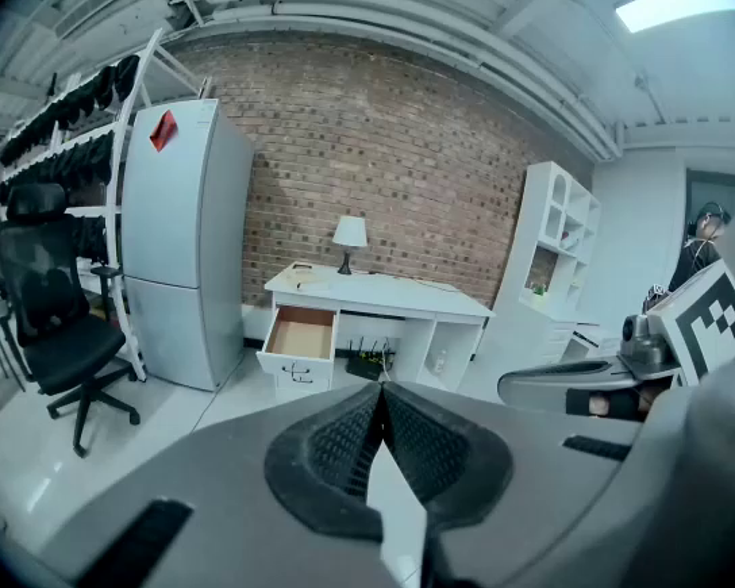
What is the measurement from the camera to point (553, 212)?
52.29 inches

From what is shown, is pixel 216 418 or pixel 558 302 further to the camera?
pixel 558 302

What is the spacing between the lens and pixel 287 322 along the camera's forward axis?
41.31 inches

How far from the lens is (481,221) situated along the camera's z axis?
1.53 metres

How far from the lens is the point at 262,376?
1309 mm

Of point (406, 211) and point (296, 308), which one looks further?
point (406, 211)

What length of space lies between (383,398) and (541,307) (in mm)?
1855

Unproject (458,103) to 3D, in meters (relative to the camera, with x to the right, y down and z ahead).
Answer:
(0.712, -1.517, 1.165)

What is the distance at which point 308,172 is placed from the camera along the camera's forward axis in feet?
4.08

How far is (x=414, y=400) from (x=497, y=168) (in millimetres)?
2038

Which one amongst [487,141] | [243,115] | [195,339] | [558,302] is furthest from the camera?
[558,302]

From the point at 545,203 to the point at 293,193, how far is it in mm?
1926

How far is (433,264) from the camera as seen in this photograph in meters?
1.60

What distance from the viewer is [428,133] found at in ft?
4.07

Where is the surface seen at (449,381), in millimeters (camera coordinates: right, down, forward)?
(590, 647, 1367)

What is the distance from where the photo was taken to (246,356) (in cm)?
143.4

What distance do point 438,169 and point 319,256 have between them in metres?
1.11

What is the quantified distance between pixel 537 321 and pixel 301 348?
1.66 metres

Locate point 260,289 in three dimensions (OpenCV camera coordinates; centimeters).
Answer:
(-81.7, -2.7, 146.4)

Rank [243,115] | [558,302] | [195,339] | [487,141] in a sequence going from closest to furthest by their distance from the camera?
[195,339], [243,115], [487,141], [558,302]

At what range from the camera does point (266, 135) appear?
110.6 cm

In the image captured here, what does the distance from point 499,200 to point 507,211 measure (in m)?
0.14
